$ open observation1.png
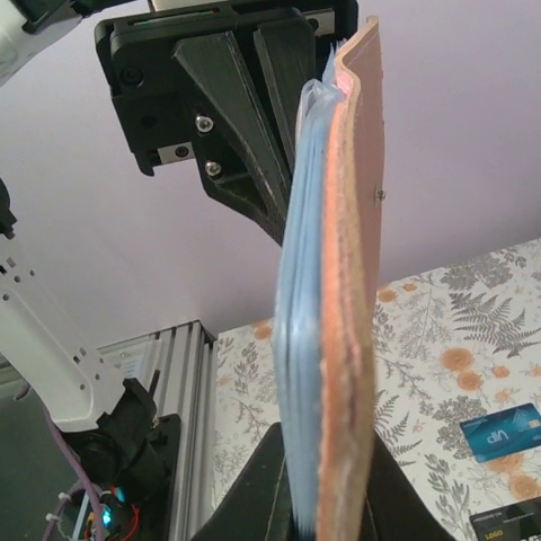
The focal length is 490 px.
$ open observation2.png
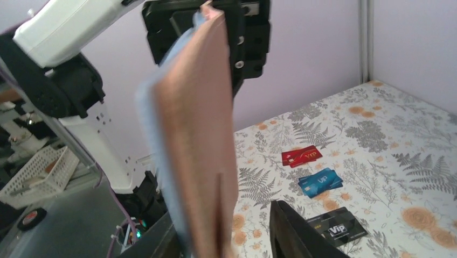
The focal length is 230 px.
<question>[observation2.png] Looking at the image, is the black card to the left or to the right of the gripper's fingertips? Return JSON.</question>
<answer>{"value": "right"}</answer>
